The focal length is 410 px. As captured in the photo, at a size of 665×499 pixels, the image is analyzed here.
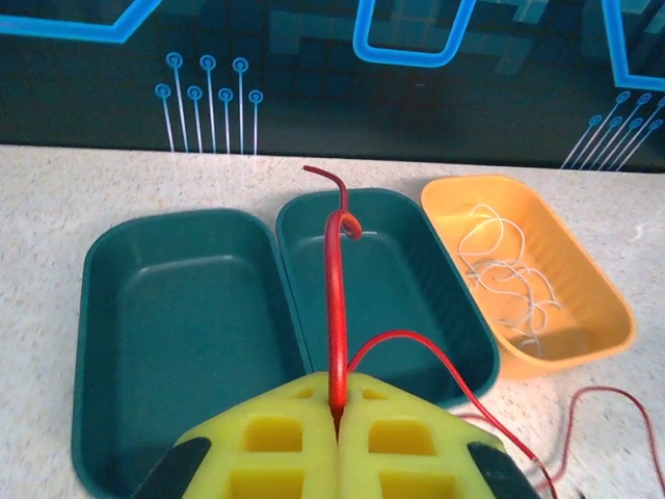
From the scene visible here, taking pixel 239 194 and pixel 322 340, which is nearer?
pixel 322 340

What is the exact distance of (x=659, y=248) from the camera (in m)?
0.567

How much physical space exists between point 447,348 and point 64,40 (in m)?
0.515

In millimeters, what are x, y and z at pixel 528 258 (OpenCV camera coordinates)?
(245, 12, 505)

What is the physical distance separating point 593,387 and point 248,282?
37.2cm

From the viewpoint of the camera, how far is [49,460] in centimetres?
30.3

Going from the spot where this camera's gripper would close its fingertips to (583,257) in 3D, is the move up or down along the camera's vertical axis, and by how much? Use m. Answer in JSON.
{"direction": "up", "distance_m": 0.025}

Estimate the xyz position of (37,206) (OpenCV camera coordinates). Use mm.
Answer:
(-332, -48, 451)

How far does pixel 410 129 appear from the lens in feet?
1.879

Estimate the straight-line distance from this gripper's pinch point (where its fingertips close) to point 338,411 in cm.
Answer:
1.7

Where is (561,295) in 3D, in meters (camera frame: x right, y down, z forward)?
(0.267, 0.055, 0.468)

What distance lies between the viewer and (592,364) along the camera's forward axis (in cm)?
42.9

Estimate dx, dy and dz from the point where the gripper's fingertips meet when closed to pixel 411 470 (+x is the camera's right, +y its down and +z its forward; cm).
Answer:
(1.0, -0.3, -3.6)

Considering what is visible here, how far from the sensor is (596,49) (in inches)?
20.26

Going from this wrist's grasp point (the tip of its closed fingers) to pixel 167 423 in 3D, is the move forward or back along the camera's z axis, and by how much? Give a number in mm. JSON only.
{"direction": "forward", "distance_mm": 234}

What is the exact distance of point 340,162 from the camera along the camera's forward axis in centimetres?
58.1

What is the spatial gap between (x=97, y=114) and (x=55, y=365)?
0.308 meters

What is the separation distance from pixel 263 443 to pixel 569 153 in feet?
2.371

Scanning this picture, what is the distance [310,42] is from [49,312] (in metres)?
0.391

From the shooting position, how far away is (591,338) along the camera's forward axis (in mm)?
429

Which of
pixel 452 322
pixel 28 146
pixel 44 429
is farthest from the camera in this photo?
pixel 28 146

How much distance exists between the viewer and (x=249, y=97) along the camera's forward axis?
503 mm

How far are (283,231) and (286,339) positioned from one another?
114mm

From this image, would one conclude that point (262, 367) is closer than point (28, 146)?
Yes

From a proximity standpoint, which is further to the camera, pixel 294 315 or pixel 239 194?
pixel 239 194

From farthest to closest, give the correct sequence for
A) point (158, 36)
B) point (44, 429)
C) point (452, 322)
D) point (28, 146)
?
point (28, 146) → point (158, 36) → point (452, 322) → point (44, 429)

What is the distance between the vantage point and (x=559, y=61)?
52.2 cm
